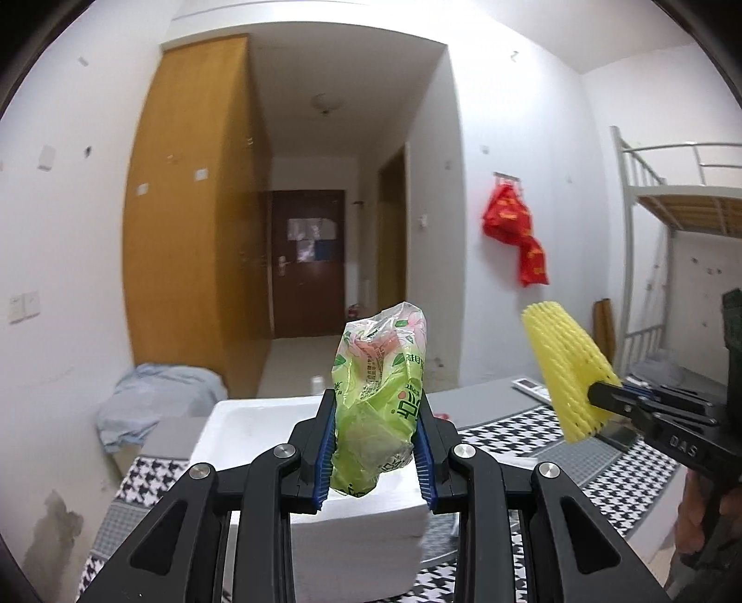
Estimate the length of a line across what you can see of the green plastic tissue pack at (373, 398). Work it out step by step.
Actual span: about 3.1 cm
Opposite edges: (335, 395), (419, 403)
Apparent span = sqrt((419 - 335)^2 + (403 - 395)^2) = 84 px
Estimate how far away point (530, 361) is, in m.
1.688
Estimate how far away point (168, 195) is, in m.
1.050
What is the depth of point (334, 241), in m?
3.778
